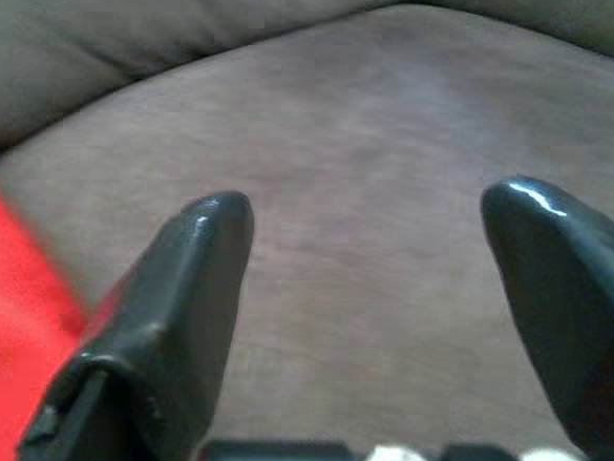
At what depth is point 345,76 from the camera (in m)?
0.302

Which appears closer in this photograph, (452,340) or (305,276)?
(452,340)

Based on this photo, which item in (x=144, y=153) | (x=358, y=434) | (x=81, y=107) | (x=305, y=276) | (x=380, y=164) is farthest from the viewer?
(x=81, y=107)

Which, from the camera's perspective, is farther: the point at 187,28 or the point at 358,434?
the point at 187,28

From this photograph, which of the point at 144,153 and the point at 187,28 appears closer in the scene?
the point at 144,153

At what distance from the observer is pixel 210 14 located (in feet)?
1.136

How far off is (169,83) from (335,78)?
13.1 centimetres

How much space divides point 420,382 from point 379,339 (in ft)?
0.076

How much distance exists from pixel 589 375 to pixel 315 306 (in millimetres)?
134

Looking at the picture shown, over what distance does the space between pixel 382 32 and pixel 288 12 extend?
0.092 meters

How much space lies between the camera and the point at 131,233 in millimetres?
234

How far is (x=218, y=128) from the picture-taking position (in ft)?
0.916

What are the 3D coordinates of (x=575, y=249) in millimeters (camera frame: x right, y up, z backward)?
(42, -3, -66)

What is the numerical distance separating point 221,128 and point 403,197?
131 mm

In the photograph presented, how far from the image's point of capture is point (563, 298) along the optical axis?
0.069 metres

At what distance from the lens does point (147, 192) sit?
10.06 inches

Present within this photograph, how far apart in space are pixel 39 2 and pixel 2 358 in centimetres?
24.3

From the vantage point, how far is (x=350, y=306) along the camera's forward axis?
18.8 cm

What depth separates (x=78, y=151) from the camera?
0.290m

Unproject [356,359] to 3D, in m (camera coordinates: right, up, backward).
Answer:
(0.020, -0.053, -0.175)

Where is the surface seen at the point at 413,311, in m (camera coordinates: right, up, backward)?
(0.045, -0.035, -0.182)

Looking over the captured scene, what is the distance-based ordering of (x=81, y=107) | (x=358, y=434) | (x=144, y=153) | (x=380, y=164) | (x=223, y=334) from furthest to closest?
(x=81, y=107) → (x=144, y=153) → (x=380, y=164) → (x=358, y=434) → (x=223, y=334)

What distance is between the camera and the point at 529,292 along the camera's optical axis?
80mm
